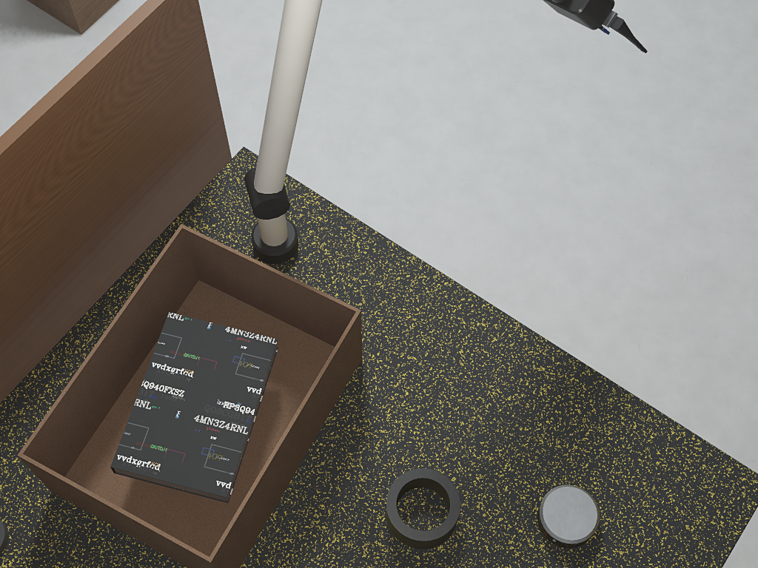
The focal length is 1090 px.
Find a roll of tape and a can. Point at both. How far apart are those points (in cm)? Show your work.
Roll of tape: pixel (428, 482), depth ≈ 156.6 cm
Can: pixel (568, 516), depth ≈ 153.8 cm
Difference in the image plane ≈ 20.1 cm
Depth difference = 156.6 - 153.8 = 2.8 cm
Total distance = √(difference in the image plane² + depth difference²) = √(20.1² + 2.8²) = 20.3 cm
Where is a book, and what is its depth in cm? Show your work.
Pixel: (196, 407)
Opposite edges: (168, 486), (220, 325)
Size in pixels = √((220 - 168)² + (486 - 325)²) = 169 px
True size ≈ 24.7 cm
Depth = focal length · true size / size in pixels = 1090 · 24.7 / 169 = 159.3 cm
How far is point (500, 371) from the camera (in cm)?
167.6
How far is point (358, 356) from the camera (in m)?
1.655
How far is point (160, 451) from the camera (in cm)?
150.8
